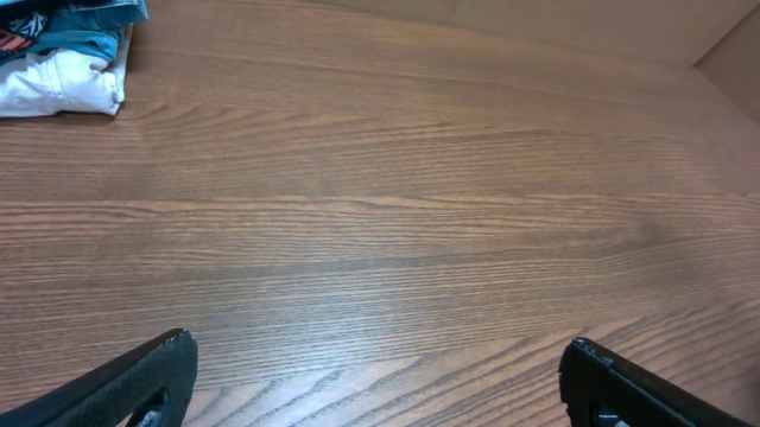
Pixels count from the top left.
Prompt: how far left right up down to get on the fabric at x=64, y=81
Use inches. Roughly is fine. Reply in plain English.
Response: The move is 10 inches to the left and 1 inch up.

Prompt: Compute the distance along the gripper's forward axis from the finger tips to the fabric at x=64, y=81. Use inches. Roughly is fine. Reply in plain English.
Response: 10 inches in the pointing direction.

